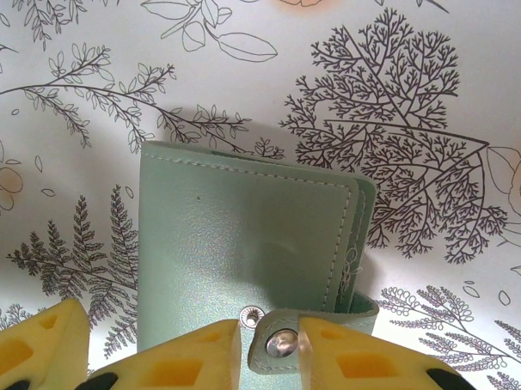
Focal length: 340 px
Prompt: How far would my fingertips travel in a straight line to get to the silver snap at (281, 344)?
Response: Approximately 0.006 m

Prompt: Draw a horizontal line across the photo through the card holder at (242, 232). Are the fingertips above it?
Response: No

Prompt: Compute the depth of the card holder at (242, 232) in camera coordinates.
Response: Approximately 0.104 m

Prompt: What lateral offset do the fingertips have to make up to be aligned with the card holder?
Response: 0.008 m left

